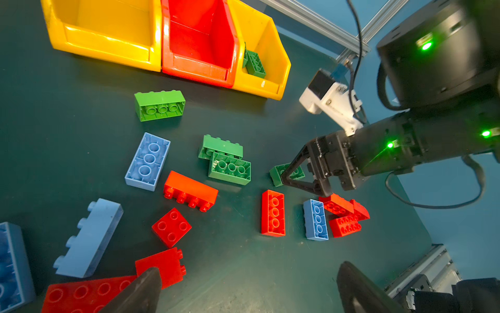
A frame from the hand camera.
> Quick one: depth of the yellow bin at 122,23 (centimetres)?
About 29.2 centimetres.
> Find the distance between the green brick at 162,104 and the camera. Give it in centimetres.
About 24.8 centimetres.
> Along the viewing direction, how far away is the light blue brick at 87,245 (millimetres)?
About 159 millimetres.
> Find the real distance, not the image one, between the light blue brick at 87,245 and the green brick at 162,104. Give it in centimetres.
About 17.3 centimetres.
